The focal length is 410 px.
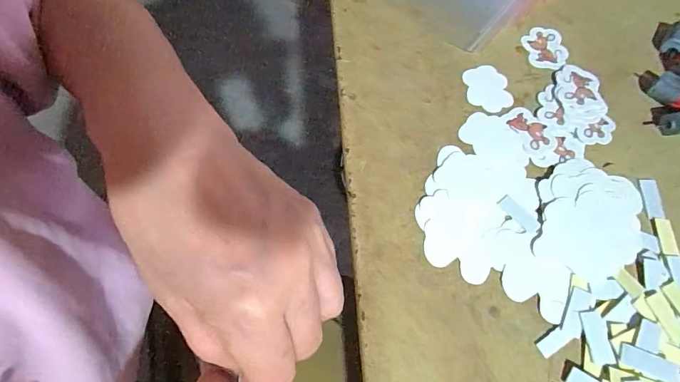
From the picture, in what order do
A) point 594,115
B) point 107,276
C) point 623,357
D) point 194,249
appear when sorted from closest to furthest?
1. point 194,249
2. point 623,357
3. point 107,276
4. point 594,115

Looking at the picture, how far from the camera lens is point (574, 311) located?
24.0 cm

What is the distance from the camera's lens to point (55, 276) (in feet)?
0.735

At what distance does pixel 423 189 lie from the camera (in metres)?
0.274

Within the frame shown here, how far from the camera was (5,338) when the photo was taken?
20.1 centimetres

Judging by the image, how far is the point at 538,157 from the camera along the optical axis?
0.283m

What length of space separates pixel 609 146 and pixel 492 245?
11.8 centimetres

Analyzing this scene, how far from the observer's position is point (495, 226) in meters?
0.264

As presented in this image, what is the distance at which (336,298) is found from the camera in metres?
0.202

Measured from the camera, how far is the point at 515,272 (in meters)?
0.251

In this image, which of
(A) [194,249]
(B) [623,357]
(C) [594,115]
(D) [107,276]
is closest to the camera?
(A) [194,249]

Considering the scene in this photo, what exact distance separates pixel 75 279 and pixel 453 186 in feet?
0.791

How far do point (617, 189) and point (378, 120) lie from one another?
6.58 inches

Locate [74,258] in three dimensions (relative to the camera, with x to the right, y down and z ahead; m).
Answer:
(-0.159, 0.040, 0.243)

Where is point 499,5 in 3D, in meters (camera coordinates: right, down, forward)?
(0.129, -0.150, 0.329)

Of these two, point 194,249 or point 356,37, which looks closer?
point 194,249

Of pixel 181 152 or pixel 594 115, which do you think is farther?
pixel 594 115

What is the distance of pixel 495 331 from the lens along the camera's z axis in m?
0.238

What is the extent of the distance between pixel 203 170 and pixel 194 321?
0.224 feet

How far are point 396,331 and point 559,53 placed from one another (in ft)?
0.836

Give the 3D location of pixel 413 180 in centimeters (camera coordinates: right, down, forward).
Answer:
(5.1, -0.7, 27.8)

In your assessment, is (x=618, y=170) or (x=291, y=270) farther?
(x=618, y=170)

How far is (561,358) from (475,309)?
5.3 cm
